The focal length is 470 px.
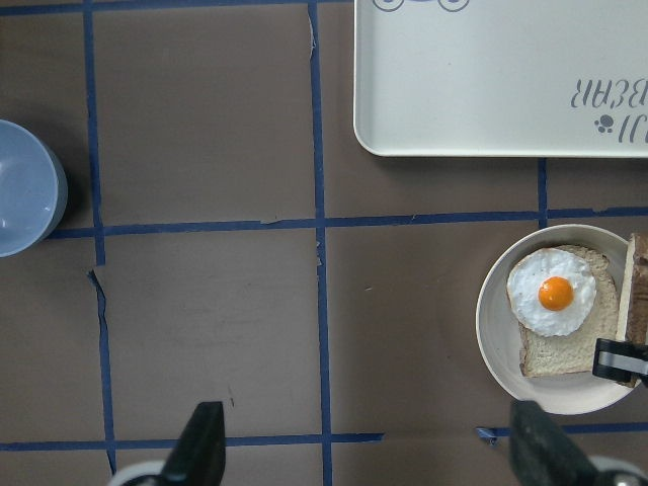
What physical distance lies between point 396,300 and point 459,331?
7.7cm

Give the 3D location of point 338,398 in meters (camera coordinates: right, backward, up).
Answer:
(0.011, -0.517, -0.172)

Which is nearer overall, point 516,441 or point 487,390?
point 516,441

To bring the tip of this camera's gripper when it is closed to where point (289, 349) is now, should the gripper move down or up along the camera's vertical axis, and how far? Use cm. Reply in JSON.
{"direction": "down", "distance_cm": 6.0}

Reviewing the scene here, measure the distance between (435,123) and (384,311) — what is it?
0.21m

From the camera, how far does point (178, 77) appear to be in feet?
1.65

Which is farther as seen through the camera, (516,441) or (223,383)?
(223,383)

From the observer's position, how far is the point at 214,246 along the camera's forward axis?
0.51 meters

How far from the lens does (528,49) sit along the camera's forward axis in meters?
0.50

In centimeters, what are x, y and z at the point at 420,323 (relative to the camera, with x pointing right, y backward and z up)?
(10.1, -51.3, -8.9)

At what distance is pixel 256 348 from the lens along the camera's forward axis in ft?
1.69

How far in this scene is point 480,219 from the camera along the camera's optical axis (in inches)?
19.96

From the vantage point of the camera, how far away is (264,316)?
0.51 meters

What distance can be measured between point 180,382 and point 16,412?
189 mm

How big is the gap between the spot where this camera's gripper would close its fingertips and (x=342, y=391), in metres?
0.37

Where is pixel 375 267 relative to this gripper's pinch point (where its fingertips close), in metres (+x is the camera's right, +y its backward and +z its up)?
(0.039, -0.350, 0.031)

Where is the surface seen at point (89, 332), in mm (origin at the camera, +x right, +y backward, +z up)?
(-263, -516, -100)

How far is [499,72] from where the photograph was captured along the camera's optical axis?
1.636ft

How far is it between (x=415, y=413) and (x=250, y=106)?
380 millimetres

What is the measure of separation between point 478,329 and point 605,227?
18.3cm

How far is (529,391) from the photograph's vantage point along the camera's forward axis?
503 millimetres

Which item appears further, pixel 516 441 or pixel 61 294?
pixel 61 294

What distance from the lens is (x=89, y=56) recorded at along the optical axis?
50.2 cm

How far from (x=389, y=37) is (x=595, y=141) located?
0.812 feet

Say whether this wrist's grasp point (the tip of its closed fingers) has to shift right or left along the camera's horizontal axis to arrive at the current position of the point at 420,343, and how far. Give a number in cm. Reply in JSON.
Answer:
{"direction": "right", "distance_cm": 8.9}
